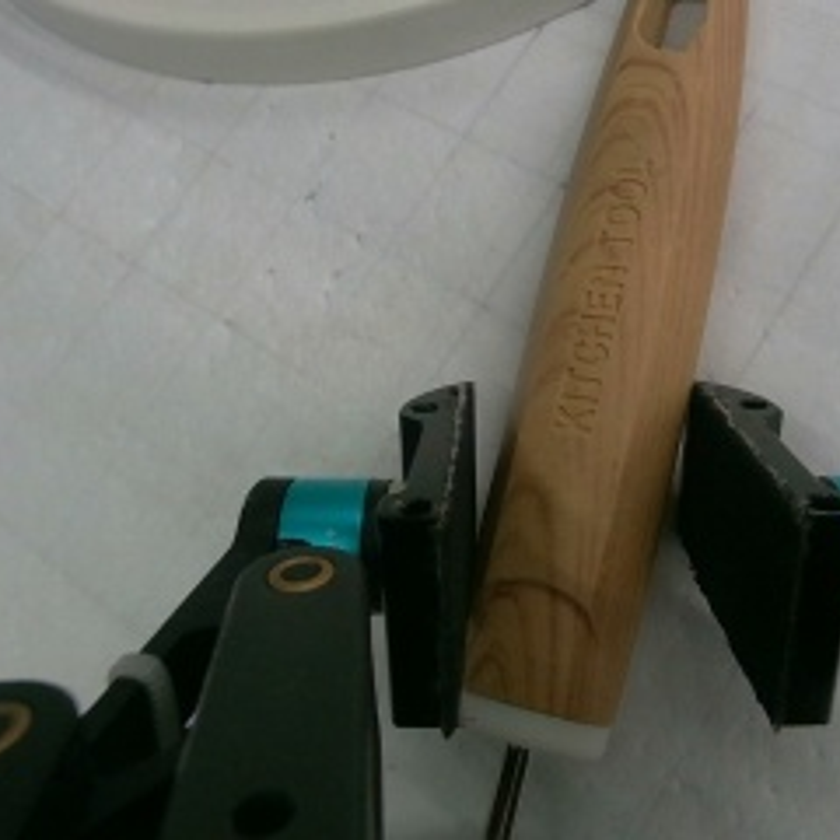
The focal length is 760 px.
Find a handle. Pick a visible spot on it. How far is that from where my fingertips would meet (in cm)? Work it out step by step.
Where the fingertips would meet: pixel (564, 463), depth ≈ 11.2 cm
Handle: pixel (572, 516), depth ≈ 9.5 cm
Forward = object depth - fingertip depth = 9.5 - 11.2 = -1.7 cm
Right of the fingertips ≈ 0.0 cm
Down from the fingertips ≈ 0.6 cm
Total distance = √(forward² + right² + down²) = √((-1.7)² + 0.0² + 0.6²) = 1.8 cm
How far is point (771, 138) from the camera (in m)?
0.116
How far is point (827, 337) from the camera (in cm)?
10.8
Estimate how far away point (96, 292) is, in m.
0.132
